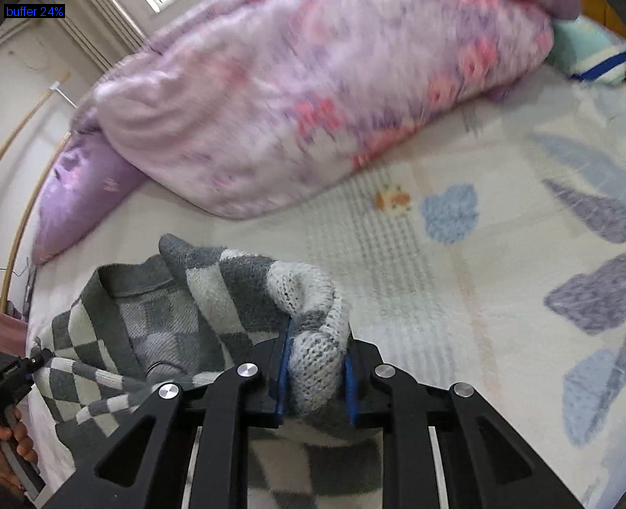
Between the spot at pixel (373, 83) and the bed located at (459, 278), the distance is nine inches.
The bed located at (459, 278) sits nine inches from the camera.
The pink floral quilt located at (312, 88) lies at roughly eleven inches from the camera.
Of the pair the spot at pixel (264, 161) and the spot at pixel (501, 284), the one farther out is the spot at pixel (264, 161).
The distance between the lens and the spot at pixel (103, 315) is ten inches.
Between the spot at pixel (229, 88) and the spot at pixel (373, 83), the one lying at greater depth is the spot at pixel (229, 88).
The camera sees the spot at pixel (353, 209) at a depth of twelve inches.
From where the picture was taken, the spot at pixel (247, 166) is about twelve inches away.
